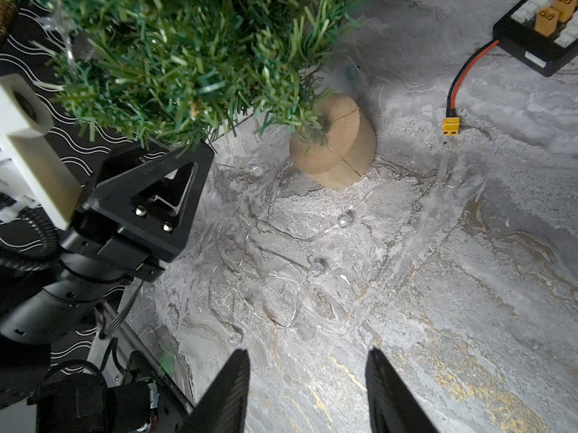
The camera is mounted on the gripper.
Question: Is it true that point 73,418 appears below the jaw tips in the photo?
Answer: yes

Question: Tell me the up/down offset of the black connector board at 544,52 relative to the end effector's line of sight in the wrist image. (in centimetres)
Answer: up 10.7 cm

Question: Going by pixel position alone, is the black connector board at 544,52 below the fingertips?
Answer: no

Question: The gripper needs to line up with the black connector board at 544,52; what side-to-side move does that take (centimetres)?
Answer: right 19.7 cm

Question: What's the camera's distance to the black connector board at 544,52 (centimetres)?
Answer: 22.2 cm

